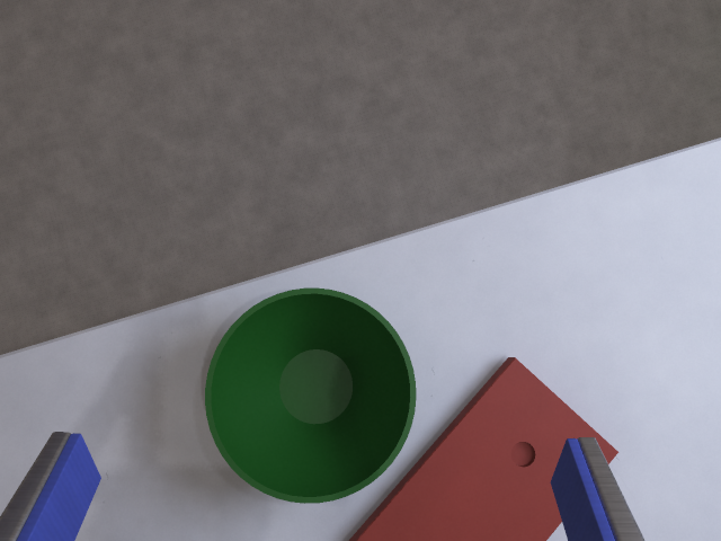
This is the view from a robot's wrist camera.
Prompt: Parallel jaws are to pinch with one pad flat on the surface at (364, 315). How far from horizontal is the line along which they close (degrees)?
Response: 23

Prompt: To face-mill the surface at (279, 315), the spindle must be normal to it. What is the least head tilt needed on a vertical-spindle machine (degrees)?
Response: 62

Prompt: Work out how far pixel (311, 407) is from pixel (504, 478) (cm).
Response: 10.7

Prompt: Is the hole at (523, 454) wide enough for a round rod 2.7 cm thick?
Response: no

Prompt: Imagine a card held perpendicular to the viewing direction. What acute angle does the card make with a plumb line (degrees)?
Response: 82

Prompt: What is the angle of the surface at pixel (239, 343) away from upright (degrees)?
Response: 25

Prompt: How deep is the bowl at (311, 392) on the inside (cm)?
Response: 4.4

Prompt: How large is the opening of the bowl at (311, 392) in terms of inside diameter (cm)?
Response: 9.2

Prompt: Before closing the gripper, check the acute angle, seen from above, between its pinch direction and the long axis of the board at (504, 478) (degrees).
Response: 48

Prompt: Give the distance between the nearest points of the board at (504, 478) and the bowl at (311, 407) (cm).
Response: 3.3

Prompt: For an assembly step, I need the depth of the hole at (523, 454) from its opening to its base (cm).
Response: 0.4

